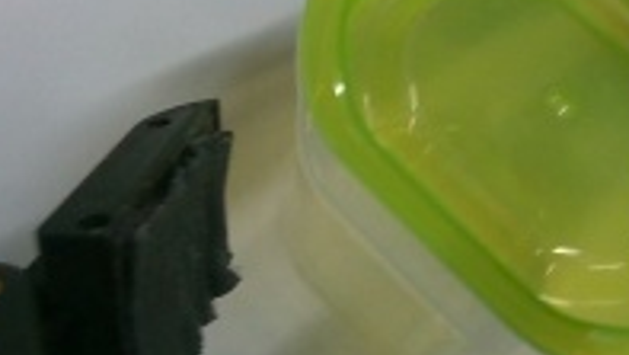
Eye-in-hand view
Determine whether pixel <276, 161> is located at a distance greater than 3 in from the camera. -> Yep
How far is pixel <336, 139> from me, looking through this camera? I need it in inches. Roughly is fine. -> 4 in
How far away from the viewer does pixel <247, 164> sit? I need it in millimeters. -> 172 mm
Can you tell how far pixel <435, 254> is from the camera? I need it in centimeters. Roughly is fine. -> 10 cm
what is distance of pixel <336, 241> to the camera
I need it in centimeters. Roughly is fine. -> 17 cm
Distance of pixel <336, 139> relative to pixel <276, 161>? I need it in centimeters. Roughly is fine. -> 7 cm
